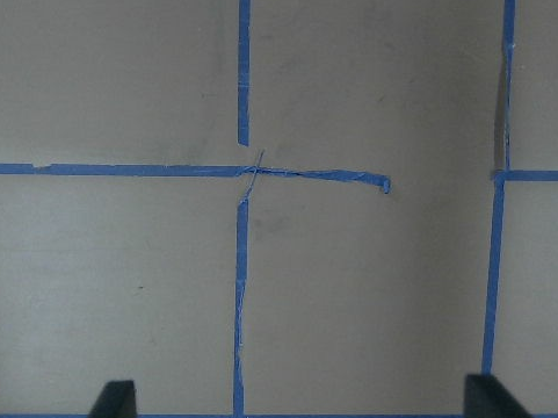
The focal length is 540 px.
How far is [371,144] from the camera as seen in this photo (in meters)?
0.49

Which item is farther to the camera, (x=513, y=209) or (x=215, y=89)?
(x=513, y=209)

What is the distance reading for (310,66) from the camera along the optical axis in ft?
1.58

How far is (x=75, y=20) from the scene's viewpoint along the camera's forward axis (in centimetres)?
46.1

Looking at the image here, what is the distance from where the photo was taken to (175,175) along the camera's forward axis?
1.596 feet

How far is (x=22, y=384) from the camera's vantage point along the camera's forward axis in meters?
0.50

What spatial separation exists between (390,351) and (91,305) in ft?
0.94

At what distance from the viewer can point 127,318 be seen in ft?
1.65

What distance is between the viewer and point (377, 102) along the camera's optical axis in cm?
49.0

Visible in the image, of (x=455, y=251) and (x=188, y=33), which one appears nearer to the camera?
(x=188, y=33)

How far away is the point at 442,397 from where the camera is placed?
53.3 cm

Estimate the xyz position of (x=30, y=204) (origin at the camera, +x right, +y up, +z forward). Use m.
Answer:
(-0.226, 0.004, 0.481)

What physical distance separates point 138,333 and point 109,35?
27.4cm

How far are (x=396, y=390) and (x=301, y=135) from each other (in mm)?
262

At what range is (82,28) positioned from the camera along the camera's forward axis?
0.46m

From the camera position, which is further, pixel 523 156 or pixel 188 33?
pixel 523 156

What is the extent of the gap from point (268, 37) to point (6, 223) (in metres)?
0.29

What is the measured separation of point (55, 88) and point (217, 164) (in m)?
0.16

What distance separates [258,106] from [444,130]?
172 mm

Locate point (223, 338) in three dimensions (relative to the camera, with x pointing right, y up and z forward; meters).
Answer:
(-0.053, -0.122, 0.511)

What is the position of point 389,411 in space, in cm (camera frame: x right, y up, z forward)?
(10.6, -19.6, 53.2)
